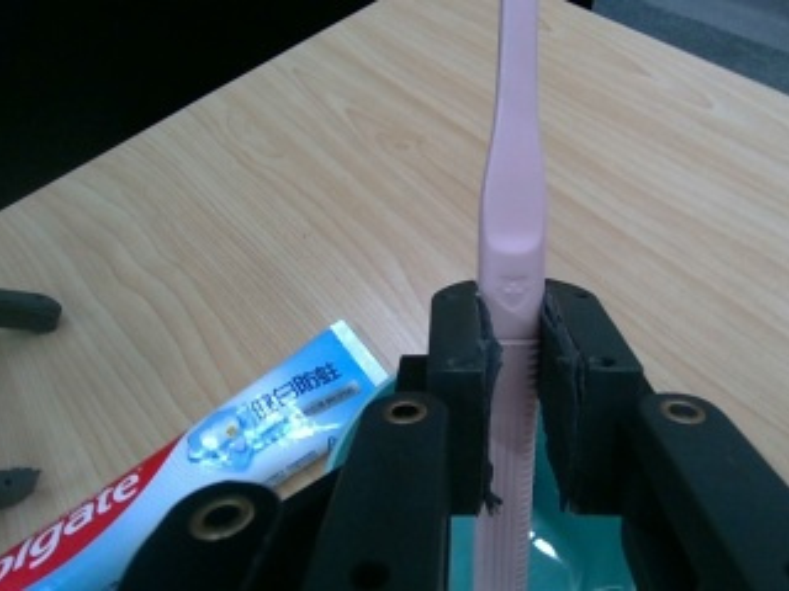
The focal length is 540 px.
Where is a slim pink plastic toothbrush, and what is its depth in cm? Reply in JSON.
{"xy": [511, 227], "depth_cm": 9.0}
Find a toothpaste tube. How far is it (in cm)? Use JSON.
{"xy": [287, 417], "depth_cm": 23.8}
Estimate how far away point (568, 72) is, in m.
0.382
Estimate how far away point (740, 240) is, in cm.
29.0
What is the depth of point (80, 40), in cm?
49.2
